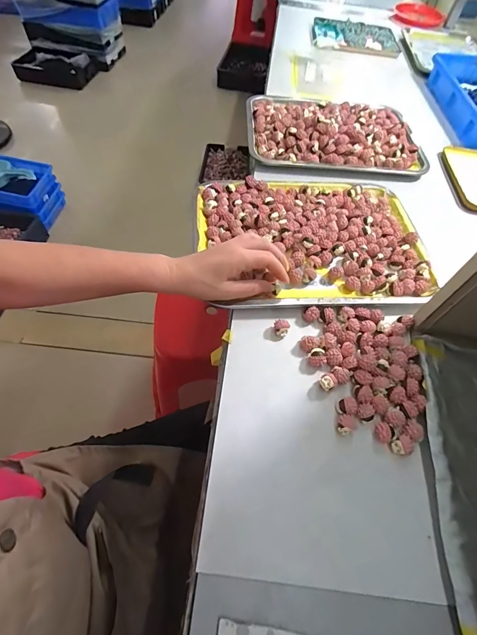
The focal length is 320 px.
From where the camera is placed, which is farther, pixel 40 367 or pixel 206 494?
pixel 40 367

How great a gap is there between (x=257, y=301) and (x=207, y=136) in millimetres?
2191

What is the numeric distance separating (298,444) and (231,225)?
319mm

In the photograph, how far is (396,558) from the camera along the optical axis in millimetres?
283

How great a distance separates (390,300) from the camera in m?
0.43

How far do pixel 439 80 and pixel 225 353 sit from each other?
955mm

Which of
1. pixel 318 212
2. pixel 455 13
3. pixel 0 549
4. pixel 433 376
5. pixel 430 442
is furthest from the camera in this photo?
pixel 455 13

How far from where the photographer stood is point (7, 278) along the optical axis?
0.32m

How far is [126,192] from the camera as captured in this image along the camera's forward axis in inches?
91.85

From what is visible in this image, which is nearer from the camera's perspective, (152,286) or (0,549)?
(0,549)

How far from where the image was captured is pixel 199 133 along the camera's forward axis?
2.19m

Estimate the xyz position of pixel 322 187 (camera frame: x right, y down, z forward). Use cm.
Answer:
(14.5, -22.4, 54.5)

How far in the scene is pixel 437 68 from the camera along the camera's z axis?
82.2cm

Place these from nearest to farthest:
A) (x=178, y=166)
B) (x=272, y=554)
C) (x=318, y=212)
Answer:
1. (x=272, y=554)
2. (x=318, y=212)
3. (x=178, y=166)

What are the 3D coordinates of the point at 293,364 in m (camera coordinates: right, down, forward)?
(0.067, 0.057, 0.385)

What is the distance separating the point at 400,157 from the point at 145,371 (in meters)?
1.09

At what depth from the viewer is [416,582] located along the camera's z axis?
0.27m

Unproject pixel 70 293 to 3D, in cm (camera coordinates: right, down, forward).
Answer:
(-18.6, -2.7, 35.1)

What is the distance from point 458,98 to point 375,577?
1.00 m

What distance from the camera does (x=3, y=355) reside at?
4.013ft

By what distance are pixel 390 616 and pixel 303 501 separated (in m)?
0.10

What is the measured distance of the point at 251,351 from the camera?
392 millimetres

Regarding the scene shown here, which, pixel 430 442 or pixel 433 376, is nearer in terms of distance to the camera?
pixel 430 442
